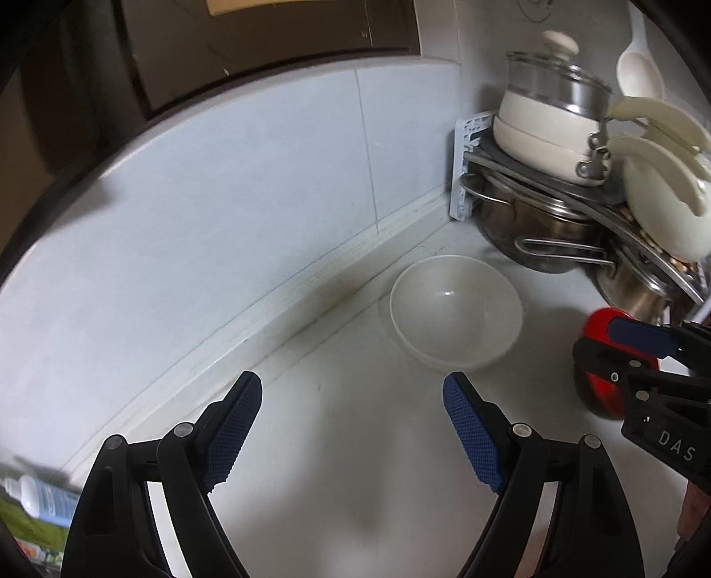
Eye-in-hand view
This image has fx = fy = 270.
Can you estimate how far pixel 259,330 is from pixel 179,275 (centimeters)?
Estimated: 10.2 cm.

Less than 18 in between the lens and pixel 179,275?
yes

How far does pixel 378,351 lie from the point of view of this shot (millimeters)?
Approximately 278 mm.

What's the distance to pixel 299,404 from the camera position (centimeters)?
It's 25.2 cm away.

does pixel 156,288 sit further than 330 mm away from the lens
no

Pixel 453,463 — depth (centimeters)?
It's about 19.5 cm away.

